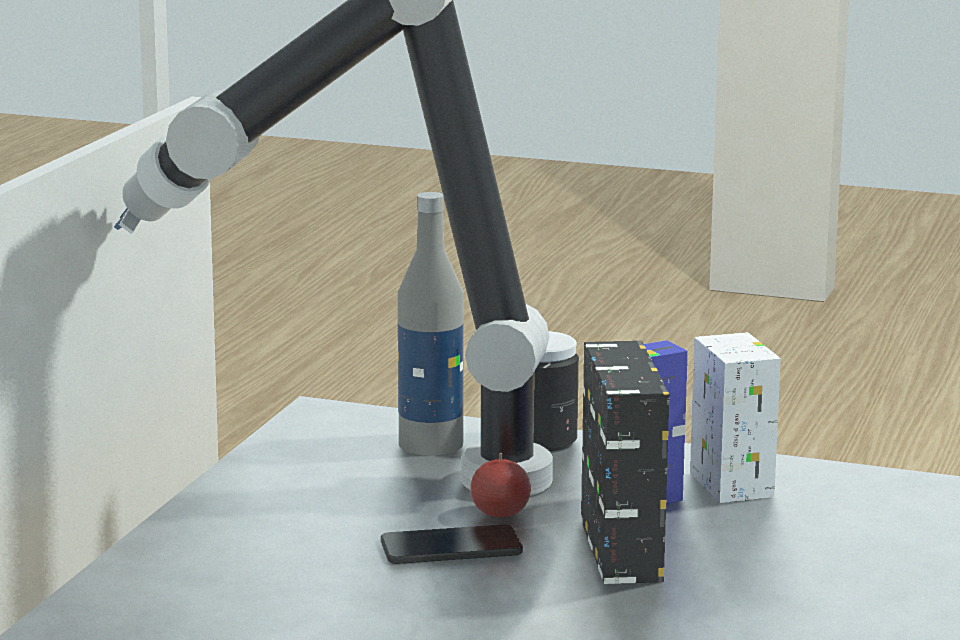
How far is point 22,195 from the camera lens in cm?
249.0

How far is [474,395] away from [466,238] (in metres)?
2.75

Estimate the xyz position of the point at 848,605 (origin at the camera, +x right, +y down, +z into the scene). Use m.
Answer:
(0.366, 0.283, 2.368)

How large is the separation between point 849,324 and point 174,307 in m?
3.21

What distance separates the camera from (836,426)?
5132mm

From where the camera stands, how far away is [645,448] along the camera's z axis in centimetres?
237.3

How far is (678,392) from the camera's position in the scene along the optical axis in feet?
8.49

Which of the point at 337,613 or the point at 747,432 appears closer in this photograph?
the point at 337,613

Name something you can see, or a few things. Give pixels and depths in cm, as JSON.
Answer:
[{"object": "bottle", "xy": [430, 341], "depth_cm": 271.9}]

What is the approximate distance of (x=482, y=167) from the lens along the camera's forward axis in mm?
2557

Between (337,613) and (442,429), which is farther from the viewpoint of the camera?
(442,429)

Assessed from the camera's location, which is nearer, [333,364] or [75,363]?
[75,363]

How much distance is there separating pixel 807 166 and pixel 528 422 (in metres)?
3.39

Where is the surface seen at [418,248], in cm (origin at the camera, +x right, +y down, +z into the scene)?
(-7.0, -8.1, 271.7)

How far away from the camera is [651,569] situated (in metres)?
2.41

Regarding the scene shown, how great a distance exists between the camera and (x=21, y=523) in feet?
8.40

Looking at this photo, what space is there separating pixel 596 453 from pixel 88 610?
21.05 inches

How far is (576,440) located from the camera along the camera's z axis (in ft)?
9.22
